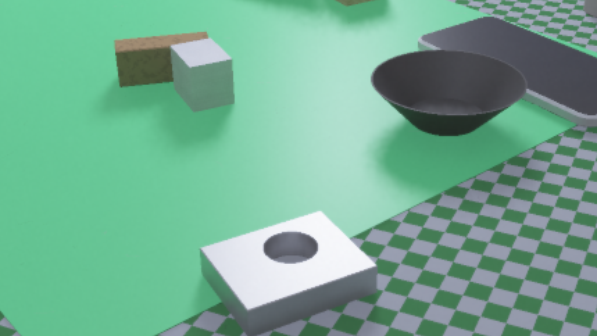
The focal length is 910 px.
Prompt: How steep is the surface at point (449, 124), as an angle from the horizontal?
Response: Around 47°

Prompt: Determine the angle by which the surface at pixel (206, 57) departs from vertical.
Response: Around 88°

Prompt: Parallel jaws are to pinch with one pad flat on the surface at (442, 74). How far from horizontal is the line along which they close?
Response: Around 43°

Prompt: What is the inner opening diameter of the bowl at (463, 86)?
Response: Around 9.0 cm

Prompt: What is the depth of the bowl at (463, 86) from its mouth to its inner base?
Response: Around 2.3 cm

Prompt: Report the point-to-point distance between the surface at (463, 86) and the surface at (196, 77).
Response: Around 16.7 cm

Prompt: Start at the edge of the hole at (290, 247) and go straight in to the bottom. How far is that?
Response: Around 1.4 cm

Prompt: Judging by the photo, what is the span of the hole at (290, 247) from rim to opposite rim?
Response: Around 2.6 cm

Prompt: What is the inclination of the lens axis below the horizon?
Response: Around 30°

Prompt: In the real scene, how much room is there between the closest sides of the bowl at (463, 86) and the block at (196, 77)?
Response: Around 8.7 cm

